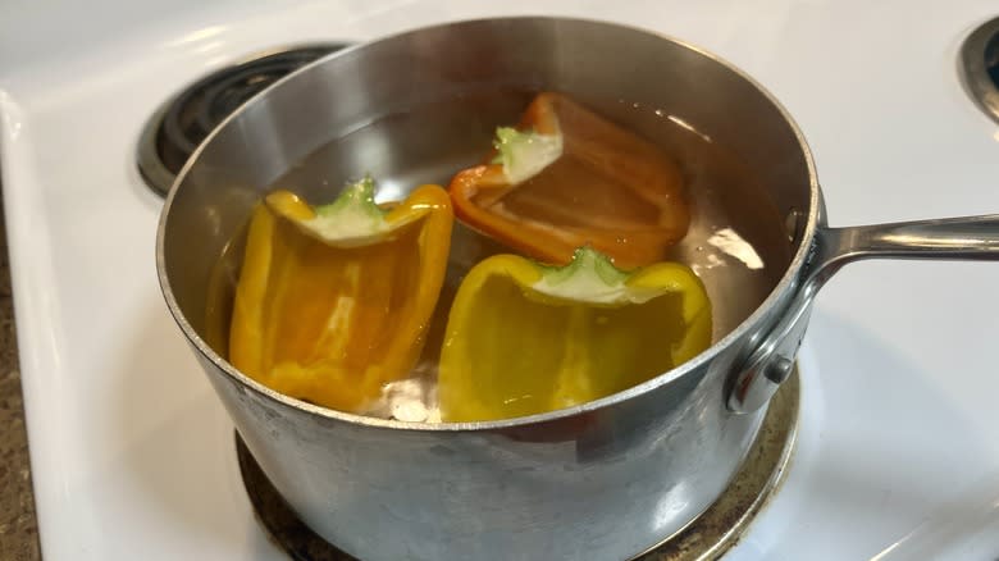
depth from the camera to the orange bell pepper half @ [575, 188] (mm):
503
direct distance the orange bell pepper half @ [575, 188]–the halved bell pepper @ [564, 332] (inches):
3.3
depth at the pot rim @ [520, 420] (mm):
346
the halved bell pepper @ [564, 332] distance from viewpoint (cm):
43.5
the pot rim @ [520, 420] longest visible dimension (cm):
17.8
